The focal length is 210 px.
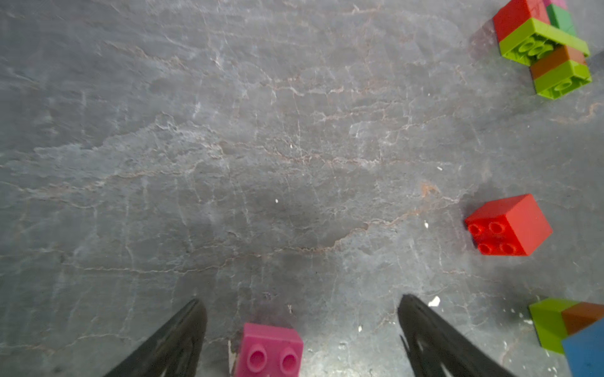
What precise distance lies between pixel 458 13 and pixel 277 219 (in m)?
0.317

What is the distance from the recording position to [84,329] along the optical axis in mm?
105

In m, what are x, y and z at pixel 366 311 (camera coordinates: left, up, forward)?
(-0.045, -0.077, 0.144)

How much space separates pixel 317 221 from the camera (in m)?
0.149

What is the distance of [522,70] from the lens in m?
0.261

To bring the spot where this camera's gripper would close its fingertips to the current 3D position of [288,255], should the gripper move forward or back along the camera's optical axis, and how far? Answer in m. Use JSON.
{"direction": "forward", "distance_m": 0.043}

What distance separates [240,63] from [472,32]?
0.279 m

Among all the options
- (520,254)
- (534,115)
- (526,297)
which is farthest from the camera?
(534,115)

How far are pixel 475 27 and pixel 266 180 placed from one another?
12.31 inches

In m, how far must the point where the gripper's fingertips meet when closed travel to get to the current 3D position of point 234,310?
0.050

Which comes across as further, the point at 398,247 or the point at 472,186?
the point at 472,186

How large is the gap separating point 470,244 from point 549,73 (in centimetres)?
23.7

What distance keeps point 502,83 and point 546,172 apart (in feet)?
0.341

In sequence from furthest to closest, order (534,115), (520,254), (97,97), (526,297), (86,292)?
1. (534,115)
2. (526,297)
3. (520,254)
4. (97,97)
5. (86,292)

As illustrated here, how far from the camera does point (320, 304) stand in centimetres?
13.7

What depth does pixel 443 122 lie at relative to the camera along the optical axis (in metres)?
0.204

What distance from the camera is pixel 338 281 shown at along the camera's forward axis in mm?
143

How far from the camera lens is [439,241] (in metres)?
0.172

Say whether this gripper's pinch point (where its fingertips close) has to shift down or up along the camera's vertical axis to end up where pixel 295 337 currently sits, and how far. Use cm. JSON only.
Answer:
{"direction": "down", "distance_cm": 2.6}

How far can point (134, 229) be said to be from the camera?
11.9cm

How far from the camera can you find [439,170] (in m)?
0.189

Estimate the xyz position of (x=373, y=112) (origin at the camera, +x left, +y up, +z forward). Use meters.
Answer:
(-0.064, 0.063, 0.184)

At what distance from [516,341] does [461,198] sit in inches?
4.45

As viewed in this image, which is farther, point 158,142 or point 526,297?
point 526,297

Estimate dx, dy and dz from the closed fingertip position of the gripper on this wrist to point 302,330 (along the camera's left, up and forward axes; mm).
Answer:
(-1, -31, 35)

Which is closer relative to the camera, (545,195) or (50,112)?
(50,112)

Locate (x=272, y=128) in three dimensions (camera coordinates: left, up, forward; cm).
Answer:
(2.1, 4.2, 15.5)
